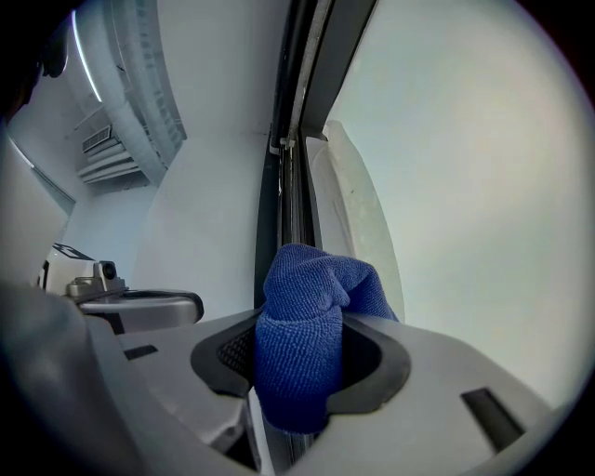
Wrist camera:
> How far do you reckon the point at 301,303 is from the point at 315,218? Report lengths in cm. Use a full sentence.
The direct distance between the point at 301,303 and the point at 315,218 works out to 11.2 cm.
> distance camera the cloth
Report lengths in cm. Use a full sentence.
The distance between the lens and the cloth is 7.0 cm.
